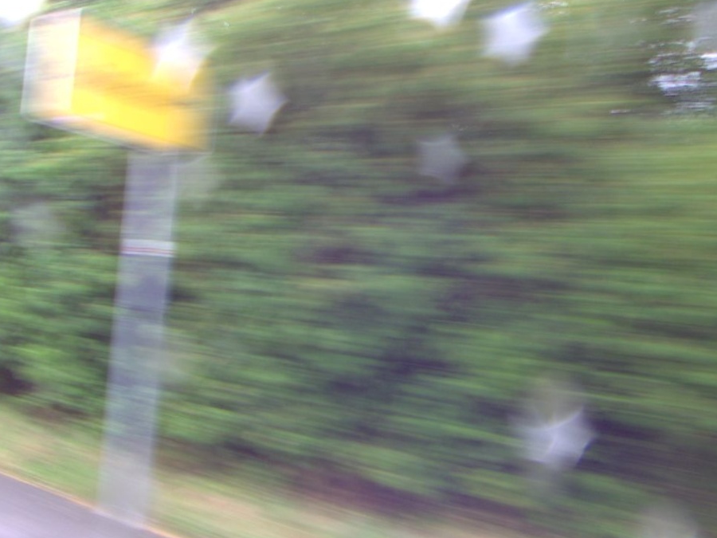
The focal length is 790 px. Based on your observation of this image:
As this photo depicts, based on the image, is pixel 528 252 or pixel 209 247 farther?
pixel 209 247

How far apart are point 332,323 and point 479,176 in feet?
4.34

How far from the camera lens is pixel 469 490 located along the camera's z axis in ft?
17.0

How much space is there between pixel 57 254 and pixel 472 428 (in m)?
4.14

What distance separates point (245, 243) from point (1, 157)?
125 inches

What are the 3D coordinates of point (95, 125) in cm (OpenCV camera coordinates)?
(-156, -81, 494)

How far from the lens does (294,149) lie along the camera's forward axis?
5.40 metres

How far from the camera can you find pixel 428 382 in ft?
20.1

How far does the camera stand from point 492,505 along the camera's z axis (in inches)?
200

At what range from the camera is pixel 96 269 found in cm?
665

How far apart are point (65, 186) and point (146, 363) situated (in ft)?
5.86

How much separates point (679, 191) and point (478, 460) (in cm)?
199

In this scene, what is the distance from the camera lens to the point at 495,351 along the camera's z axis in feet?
15.7

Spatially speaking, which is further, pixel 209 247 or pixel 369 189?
pixel 209 247

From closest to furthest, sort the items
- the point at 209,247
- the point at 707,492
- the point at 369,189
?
the point at 707,492, the point at 369,189, the point at 209,247

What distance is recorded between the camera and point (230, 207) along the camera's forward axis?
558cm

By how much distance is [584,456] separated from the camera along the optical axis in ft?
15.9

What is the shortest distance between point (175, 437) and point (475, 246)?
2773 millimetres

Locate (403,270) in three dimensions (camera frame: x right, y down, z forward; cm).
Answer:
(30, 1, 512)

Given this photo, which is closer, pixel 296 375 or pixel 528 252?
pixel 528 252

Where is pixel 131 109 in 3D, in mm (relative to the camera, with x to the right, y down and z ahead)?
(-1384, -928, 5096)

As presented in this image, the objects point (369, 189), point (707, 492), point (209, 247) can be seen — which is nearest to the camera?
point (707, 492)

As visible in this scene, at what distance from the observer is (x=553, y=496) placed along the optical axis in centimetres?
524
